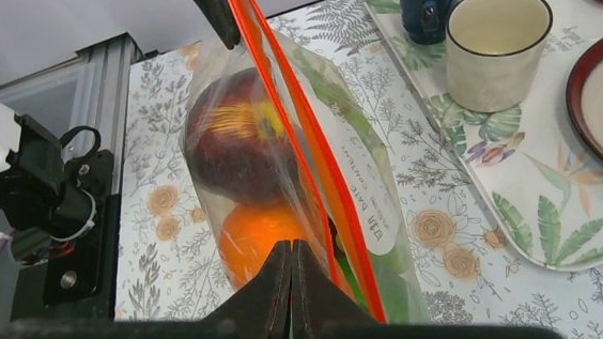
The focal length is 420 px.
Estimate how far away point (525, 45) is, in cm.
40.0
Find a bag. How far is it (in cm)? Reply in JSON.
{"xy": [259, 181], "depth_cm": 20.8}
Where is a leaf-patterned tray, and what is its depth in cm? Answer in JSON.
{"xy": [568, 213], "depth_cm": 37.0}
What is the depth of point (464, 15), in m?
0.405
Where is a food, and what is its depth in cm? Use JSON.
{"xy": [240, 156], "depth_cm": 20.9}
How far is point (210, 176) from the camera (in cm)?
22.3
